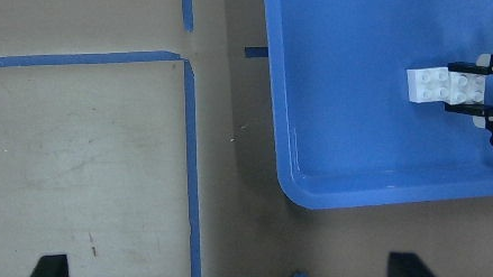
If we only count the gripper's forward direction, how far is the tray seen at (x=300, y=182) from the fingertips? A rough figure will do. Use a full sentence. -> The axial distance from the jaws to the tray seen at (x=300, y=182) is 0.33 metres.
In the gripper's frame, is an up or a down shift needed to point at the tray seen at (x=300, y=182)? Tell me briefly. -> Move the gripper down.
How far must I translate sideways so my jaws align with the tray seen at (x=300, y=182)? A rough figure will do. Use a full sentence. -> Taken left-right from the claw, the tray seen at (x=300, y=182) is located 0.09 metres to the right.
